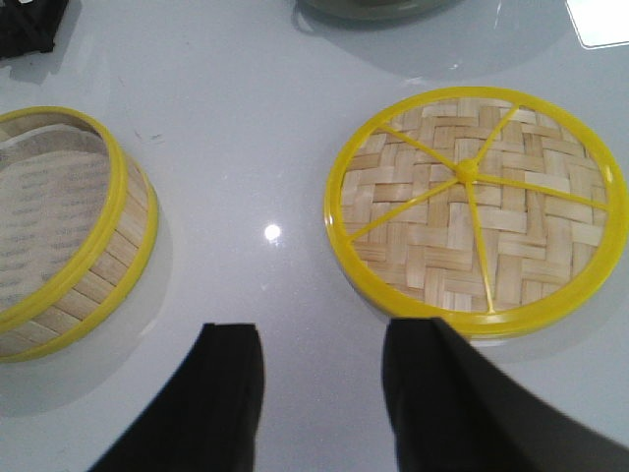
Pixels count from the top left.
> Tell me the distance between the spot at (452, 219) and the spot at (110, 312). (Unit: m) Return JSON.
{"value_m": 0.281}
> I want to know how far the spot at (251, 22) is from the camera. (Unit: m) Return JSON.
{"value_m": 0.556}
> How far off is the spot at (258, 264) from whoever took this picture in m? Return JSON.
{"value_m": 0.400}
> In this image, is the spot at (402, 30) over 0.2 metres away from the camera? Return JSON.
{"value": true}
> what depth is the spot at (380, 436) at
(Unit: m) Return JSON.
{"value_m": 0.320}
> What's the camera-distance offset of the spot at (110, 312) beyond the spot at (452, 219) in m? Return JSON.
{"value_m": 0.053}
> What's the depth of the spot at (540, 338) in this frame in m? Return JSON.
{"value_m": 0.331}
